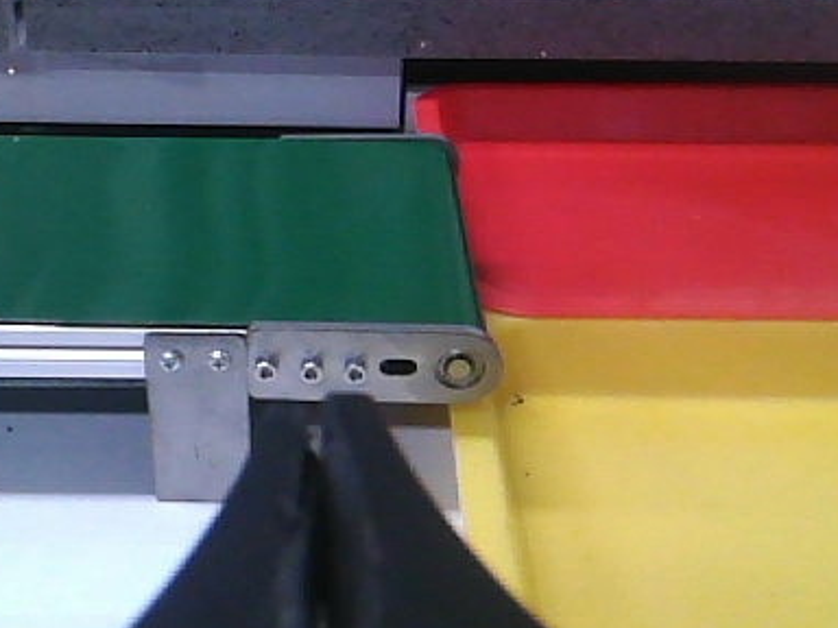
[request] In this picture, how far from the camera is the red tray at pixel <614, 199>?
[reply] 56.6cm.
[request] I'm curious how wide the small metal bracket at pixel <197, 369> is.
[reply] 3.2cm.
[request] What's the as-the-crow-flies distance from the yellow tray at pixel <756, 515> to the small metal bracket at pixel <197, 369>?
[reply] 19.1cm.
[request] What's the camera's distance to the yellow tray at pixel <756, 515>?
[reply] 35.8cm.
